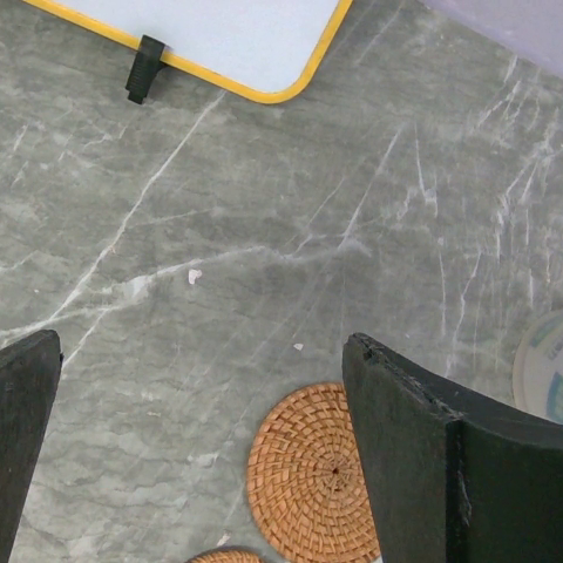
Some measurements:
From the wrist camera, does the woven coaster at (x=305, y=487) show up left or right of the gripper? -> I'm going with right.
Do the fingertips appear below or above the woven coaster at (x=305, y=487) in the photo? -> In the photo, the fingertips are above the woven coaster at (x=305, y=487).
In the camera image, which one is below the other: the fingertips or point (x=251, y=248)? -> The fingertips appear below point (x=251, y=248) in the camera image.
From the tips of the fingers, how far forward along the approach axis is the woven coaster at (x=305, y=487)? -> Around 15 millimetres forward.
